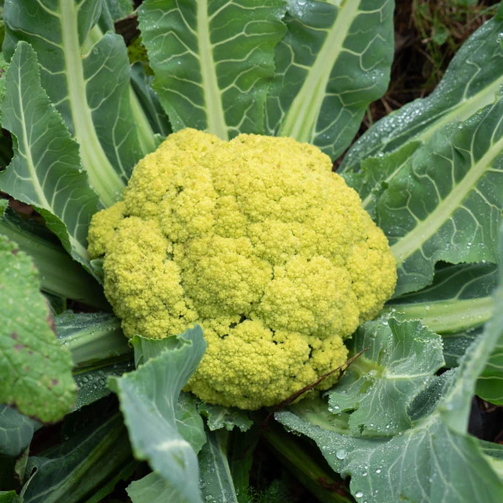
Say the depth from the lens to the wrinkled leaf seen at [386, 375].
The estimated depth of the wrinkled leaf seen at [386, 375] from the camera is 0.501 metres.

